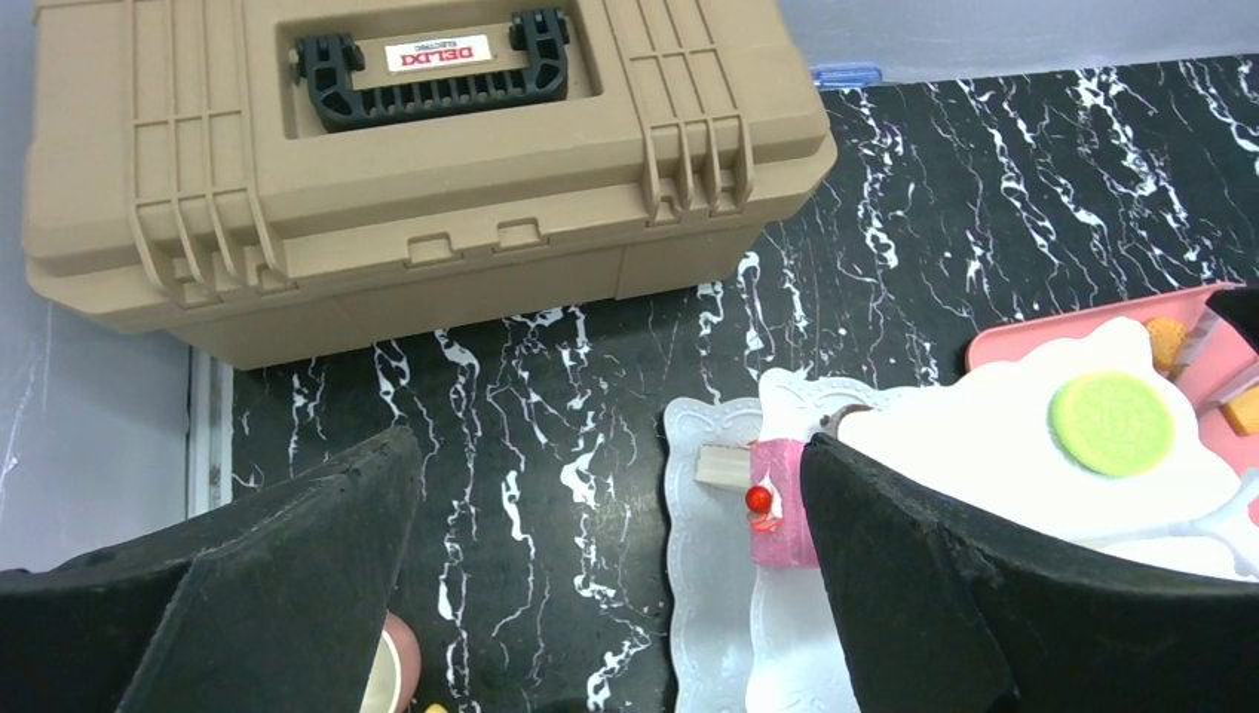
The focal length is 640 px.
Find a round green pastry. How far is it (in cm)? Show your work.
Location: (1112, 422)
Edge pixels: (1051, 424), (1173, 424)
Apparent span = 1173 - 1051 = 122 px
True span: about 4.8 cm
Depth = focal length * true span / apparent span = 640 * 4.8 / 122 = 25.2 cm
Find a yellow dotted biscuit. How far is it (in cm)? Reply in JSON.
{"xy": [1164, 327], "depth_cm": 57.1}
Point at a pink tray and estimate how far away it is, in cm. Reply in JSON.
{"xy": [1002, 345], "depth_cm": 55.9}
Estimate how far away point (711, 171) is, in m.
0.355
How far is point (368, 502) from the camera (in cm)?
11.9
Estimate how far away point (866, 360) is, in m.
0.549
